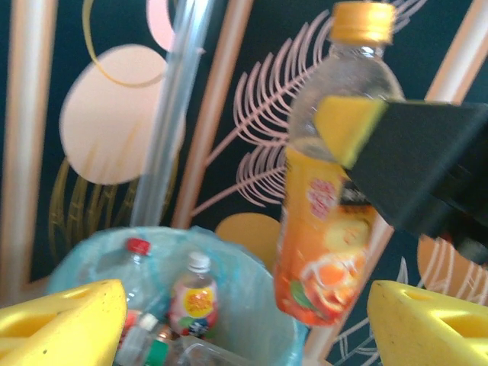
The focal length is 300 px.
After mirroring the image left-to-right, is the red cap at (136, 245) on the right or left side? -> right
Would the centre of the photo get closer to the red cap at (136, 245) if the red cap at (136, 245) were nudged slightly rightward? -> yes
